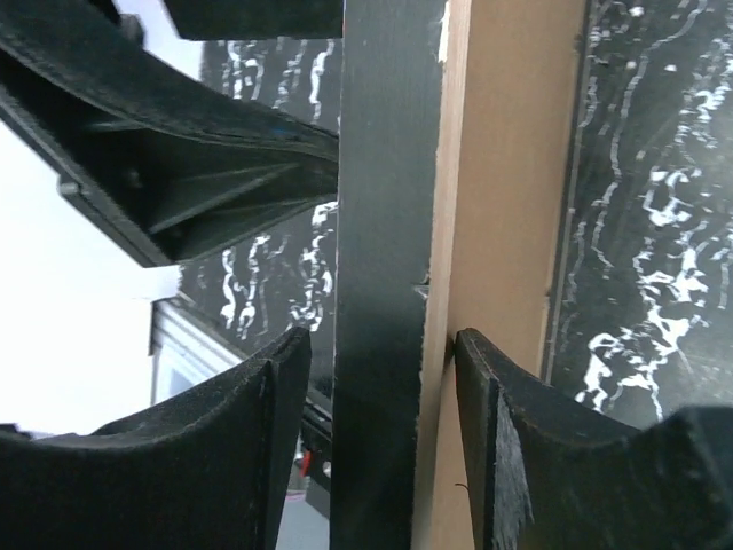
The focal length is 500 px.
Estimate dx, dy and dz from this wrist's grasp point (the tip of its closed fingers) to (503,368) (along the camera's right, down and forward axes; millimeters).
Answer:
(25, 1, -46)

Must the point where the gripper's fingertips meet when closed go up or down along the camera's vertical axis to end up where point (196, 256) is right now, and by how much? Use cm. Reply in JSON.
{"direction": "up", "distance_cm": 2.5}

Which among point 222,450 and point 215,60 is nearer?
point 222,450

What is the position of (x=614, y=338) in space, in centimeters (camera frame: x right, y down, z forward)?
(19.7, 5.0, 37.8)

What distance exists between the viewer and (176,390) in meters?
0.800

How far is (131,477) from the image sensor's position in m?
0.052

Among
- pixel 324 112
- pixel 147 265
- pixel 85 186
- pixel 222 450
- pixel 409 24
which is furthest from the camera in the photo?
pixel 324 112

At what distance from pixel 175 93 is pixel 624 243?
34.5 centimetres

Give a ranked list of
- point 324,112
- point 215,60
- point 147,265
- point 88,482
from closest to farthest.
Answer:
point 88,482 → point 147,265 → point 324,112 → point 215,60

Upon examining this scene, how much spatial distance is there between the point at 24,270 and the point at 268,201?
59.7 centimetres

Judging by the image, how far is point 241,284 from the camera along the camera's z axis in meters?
0.663

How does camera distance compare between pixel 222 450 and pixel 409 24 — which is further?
pixel 409 24

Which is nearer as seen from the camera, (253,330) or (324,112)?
(324,112)

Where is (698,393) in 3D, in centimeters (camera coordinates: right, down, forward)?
(24.5, 8.8, 34.5)

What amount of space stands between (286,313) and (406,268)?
0.515 meters

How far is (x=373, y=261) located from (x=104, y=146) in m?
0.071

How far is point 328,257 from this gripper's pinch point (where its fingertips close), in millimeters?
413

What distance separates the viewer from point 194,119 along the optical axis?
0.118 metres

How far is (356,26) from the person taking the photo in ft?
0.355

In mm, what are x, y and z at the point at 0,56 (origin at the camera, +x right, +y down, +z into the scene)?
(-64, -38, 92)

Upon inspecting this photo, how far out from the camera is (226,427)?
8.0 cm

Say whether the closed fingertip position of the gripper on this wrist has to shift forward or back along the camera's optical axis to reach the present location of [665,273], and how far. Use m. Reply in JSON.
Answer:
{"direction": "forward", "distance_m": 0.199}

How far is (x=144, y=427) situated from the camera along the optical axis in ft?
0.249

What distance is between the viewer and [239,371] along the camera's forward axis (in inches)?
4.21

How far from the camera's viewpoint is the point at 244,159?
148 millimetres

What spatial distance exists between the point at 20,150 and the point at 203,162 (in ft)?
1.826

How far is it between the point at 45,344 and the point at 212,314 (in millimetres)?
212
